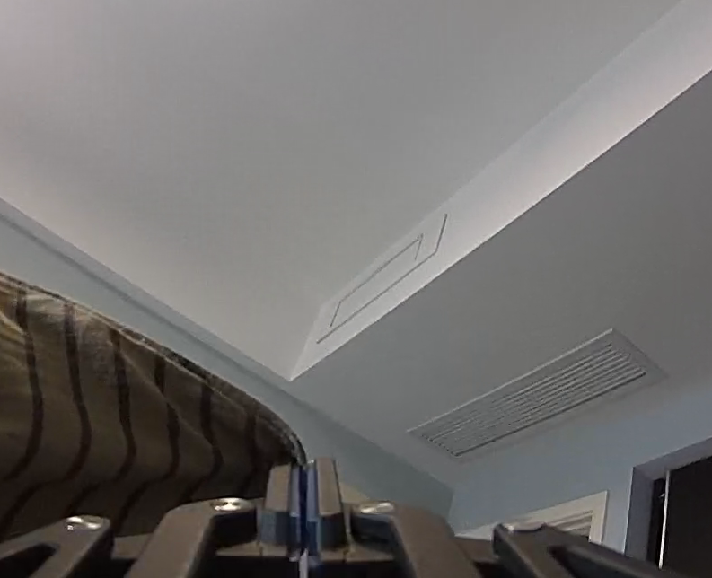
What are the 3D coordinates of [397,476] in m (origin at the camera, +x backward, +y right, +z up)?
(-2.730, 0.178, -0.778)

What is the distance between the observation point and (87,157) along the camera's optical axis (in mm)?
2390

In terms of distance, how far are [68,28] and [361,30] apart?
3.257 feet

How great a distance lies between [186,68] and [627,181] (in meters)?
1.362

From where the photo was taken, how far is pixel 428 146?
79.78 inches

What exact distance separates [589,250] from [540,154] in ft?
0.940

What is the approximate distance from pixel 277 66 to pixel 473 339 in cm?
102.5

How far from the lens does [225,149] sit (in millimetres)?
2216

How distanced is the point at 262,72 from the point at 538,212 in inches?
36.76

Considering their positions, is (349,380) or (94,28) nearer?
(94,28)

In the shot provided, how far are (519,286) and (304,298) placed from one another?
3.605 ft

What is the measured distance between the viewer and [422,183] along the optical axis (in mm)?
2142

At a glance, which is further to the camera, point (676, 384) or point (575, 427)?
point (575, 427)

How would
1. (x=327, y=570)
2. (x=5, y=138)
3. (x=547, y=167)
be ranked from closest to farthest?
(x=327, y=570)
(x=547, y=167)
(x=5, y=138)

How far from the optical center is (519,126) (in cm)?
188.7

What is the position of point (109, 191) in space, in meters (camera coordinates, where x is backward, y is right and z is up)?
(-2.487, -0.959, 0.388)

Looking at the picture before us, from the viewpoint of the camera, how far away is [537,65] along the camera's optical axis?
5.637 feet

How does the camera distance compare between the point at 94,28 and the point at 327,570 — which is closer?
the point at 327,570

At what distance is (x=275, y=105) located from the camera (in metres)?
2.040

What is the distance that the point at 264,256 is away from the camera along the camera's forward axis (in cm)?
256.9

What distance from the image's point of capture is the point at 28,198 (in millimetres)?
2257

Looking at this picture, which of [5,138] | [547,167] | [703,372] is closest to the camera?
[547,167]

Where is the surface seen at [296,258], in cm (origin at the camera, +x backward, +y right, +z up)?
(-254.5, -22.4, 11.8)
